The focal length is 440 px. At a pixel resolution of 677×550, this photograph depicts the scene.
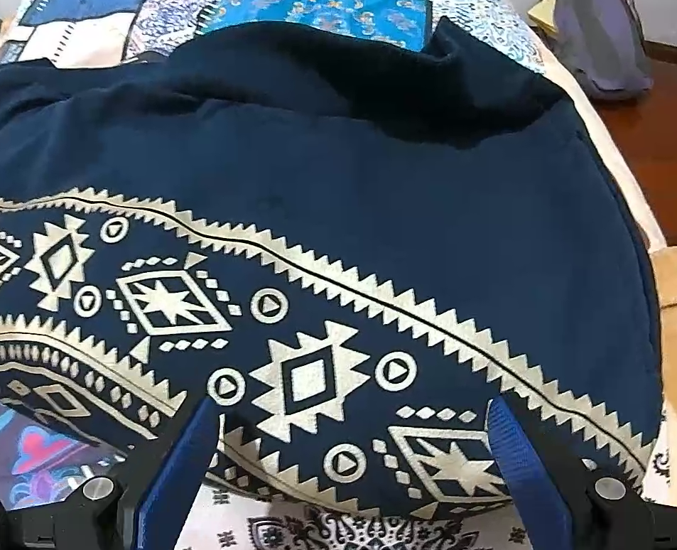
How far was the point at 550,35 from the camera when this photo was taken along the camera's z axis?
1.052 m

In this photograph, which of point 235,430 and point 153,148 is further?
point 153,148

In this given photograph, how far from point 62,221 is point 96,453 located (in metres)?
0.098

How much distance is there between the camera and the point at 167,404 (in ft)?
0.417

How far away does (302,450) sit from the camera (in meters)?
0.123

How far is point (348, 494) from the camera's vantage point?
0.401ft

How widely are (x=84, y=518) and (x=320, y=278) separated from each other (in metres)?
0.101

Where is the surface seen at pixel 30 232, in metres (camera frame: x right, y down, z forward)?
(-0.130, -0.019, 0.152)

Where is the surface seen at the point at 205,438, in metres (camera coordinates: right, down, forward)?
(-0.032, 0.039, 0.098)

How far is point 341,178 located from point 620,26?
1.295 meters

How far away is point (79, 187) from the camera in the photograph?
167 millimetres

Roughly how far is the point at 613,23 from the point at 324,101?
1.247 meters

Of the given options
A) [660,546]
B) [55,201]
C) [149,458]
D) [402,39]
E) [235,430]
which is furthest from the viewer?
[402,39]

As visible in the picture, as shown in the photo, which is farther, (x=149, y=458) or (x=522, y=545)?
(x=522, y=545)

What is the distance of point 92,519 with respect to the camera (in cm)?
6.1

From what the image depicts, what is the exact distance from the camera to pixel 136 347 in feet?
0.438

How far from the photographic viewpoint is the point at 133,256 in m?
0.148

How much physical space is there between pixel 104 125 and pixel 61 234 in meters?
0.070

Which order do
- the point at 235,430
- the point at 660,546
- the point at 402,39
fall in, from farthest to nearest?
the point at 402,39
the point at 235,430
the point at 660,546

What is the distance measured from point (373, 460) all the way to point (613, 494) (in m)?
0.073

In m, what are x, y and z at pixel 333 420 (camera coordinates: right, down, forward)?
(-0.002, 0.043, 0.125)

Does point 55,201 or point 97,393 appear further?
point 55,201

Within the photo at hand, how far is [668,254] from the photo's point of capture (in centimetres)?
20.4
